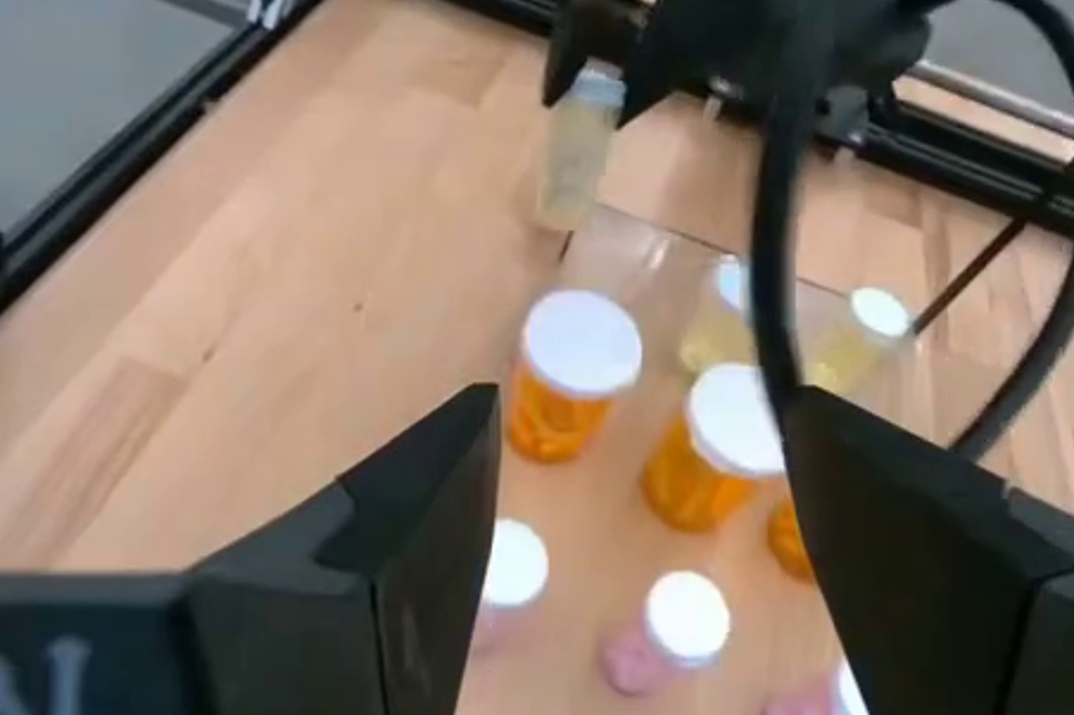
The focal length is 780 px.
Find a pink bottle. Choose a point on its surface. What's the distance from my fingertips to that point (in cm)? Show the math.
Where the fingertips would meet: at (640, 430), depth ≈ 10.9 cm
Pink bottle: at (671, 644), depth ≈ 22.9 cm
Forward = object depth - fingertip depth = 22.9 - 10.9 = 12.0 cm
Right of the fingertips ≈ 2.1 cm
Down from the fingertips ≈ 8.4 cm
Straight-line distance = √(forward² + right² + down²) = √(12.0² + 2.1² + 8.4²) = 14.8 cm
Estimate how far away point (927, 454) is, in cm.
8.3
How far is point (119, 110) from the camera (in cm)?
158.7
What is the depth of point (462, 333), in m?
0.41
